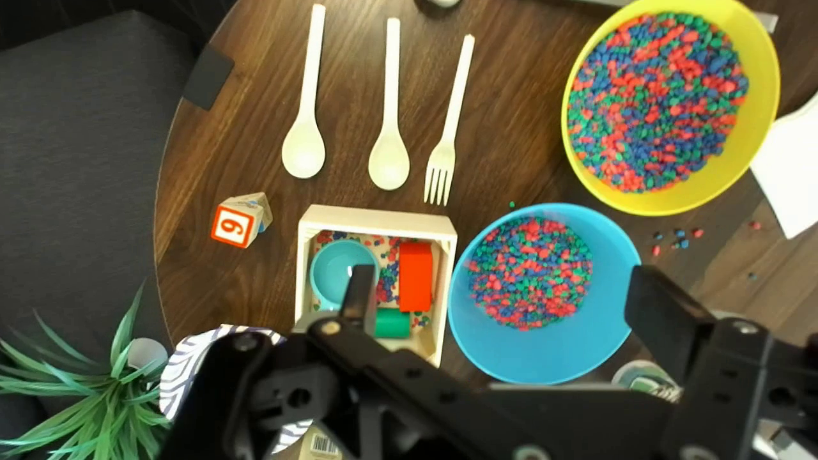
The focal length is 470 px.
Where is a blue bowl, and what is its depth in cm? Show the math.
Pixel: (345, 253)
Edges: (313, 289), (370, 251)
Size in pixels = √((370 − 313)² + (289 − 251)²) = 69 px
Real size ≈ 6.2 cm
Distance from the camera = focal length × real size ÷ size in pixels = 470 × 6.2 ÷ 69 = 42.2 cm
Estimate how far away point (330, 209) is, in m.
0.435
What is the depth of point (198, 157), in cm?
42.9
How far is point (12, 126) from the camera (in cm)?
102.1
